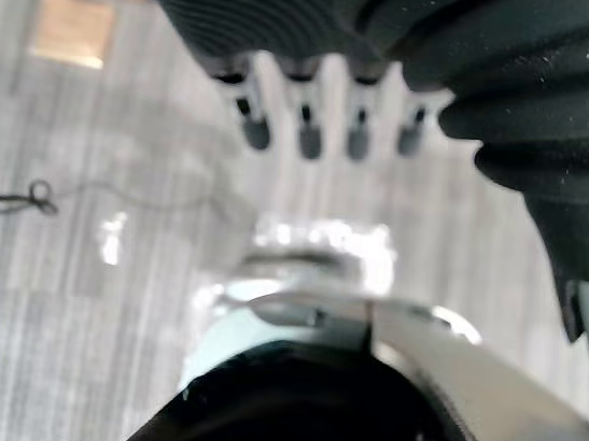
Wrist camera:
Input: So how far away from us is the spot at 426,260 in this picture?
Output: It's roughly 24.5 inches from the lens.
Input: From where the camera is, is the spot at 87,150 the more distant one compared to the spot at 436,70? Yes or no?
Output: yes
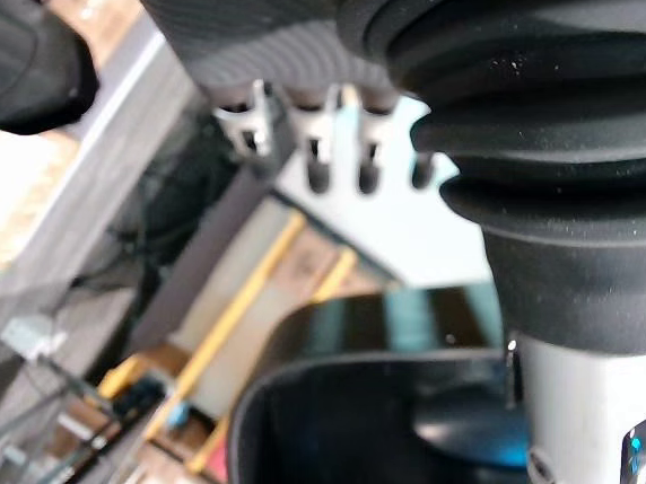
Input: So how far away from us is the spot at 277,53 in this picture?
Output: It's roughly 3.8 inches from the lens.
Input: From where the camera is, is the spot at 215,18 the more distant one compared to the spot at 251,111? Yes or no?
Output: no
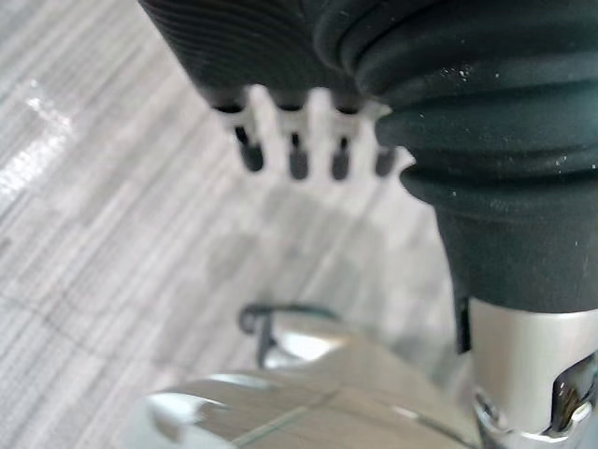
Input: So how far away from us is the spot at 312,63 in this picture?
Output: It's roughly 3.6 inches from the lens.
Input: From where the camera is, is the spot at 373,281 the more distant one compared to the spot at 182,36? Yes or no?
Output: yes
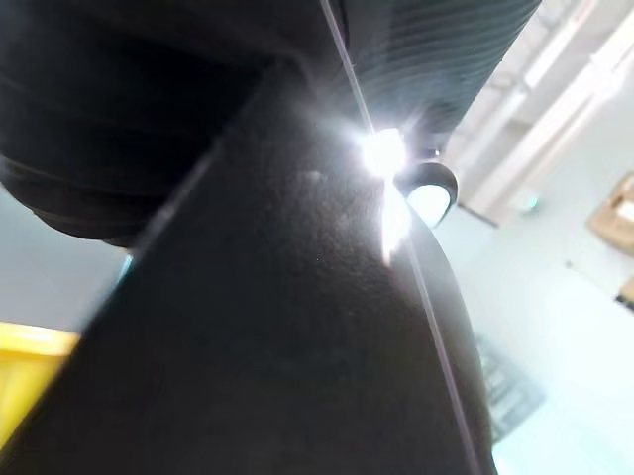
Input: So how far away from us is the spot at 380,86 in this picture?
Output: It's roughly 3.8 inches from the lens.
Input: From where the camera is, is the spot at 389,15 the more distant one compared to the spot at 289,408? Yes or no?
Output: yes
